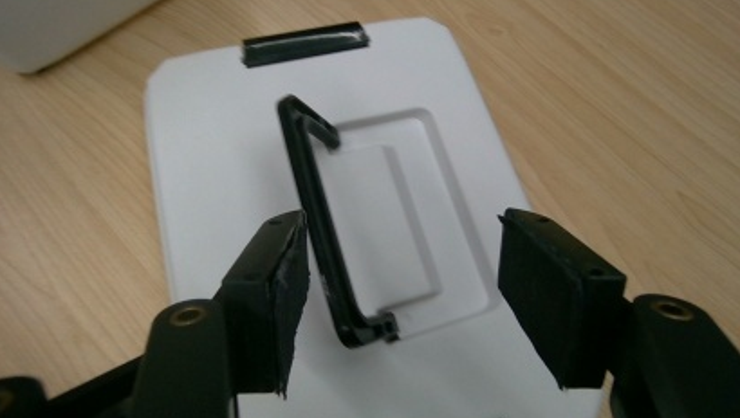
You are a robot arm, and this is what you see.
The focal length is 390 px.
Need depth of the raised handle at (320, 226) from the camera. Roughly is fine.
14 centimetres
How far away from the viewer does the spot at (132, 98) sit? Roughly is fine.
22 centimetres
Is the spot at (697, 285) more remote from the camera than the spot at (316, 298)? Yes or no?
Yes
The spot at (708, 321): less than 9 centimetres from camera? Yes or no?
Yes
